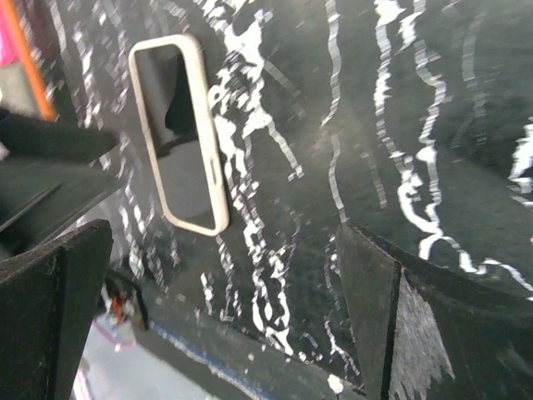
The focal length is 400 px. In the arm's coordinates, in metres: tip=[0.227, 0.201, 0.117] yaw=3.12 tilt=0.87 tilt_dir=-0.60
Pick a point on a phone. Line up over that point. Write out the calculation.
Phone: pixel (165, 57)
Where the gripper would land: (362, 155)
Error right in the picture ≈ -0.158 m
Error up in the picture ≈ 0.036 m
Picture right, in the arm's axes = (cos(yaw), sin(yaw)) = (cos(3.12), sin(3.12)) = (-1.000, 0.022)
Picture up, in the arm's axes = (-sin(yaw), cos(yaw)) = (-0.022, -1.000)
Move = error right × picture right + error up × picture up = -0.158 × (-1.000, 0.022) + 0.036 × (-0.022, -1.000) = (0.157, -0.039) m
Goal = tip + move = (0.227, 0.201) + (0.157, -0.039) = (0.384, 0.162) m
Length of the move = √(0.157² + (-0.039)²) = 0.162 m
Lined up before moving (within 0.02 m)? 0.162 ≥ 0.02, so no
